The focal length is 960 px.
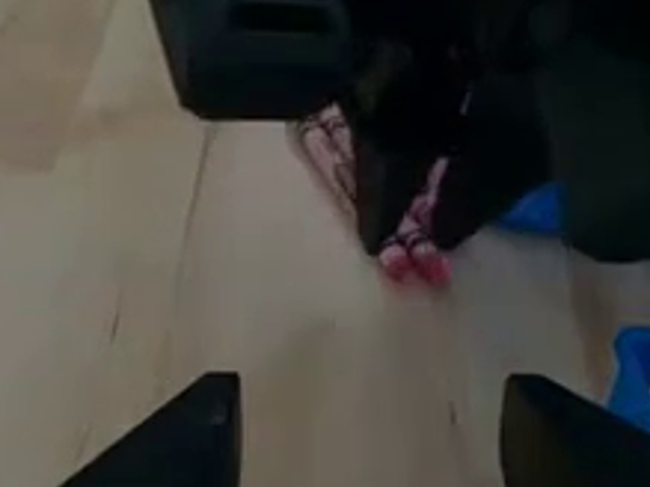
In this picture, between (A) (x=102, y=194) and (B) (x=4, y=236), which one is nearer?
(B) (x=4, y=236)

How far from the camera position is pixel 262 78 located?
19.1cm

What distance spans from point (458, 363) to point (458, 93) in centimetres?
10.1

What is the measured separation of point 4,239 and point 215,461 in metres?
0.221

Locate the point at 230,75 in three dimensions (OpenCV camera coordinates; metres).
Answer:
(-0.019, -0.033, 0.188)

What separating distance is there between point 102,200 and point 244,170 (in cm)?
5.4

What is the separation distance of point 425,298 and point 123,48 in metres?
0.155

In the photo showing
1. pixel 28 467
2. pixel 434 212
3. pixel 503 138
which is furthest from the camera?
pixel 434 212

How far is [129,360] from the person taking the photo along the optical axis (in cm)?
26.5

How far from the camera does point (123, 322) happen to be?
0.901ft

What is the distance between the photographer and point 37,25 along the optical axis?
1.204 feet

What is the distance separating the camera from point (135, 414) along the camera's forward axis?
0.833 ft

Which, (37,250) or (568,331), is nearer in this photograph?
(37,250)

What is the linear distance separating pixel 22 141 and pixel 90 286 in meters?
0.068

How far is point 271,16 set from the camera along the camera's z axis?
19.4 cm

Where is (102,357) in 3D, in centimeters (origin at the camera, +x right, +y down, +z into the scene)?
(-6.2, 3.2, 26.4)

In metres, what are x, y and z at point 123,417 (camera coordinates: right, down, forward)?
(-0.054, 0.046, 0.252)

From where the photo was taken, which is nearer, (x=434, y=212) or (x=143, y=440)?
(x=143, y=440)

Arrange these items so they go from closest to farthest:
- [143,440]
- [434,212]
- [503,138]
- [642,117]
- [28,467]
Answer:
[143,440] → [642,117] → [28,467] → [503,138] → [434,212]

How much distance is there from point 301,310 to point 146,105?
0.105 metres

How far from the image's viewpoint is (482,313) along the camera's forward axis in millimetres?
318

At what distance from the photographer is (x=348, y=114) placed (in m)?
0.229

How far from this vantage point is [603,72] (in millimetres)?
191
